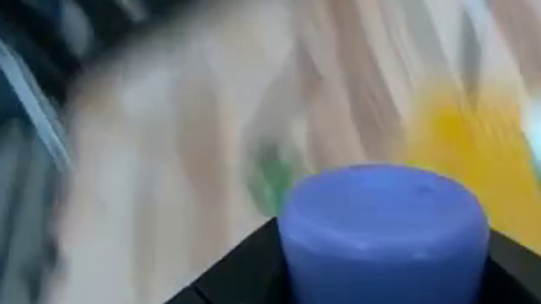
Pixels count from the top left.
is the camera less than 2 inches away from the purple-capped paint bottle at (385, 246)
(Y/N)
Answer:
N.
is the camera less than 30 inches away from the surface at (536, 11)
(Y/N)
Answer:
Y.
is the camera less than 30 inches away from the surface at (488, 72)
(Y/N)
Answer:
Y.
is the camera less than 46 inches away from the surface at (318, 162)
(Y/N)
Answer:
Y.
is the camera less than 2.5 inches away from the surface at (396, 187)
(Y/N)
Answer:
N.
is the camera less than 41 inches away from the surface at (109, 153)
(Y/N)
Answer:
Y.
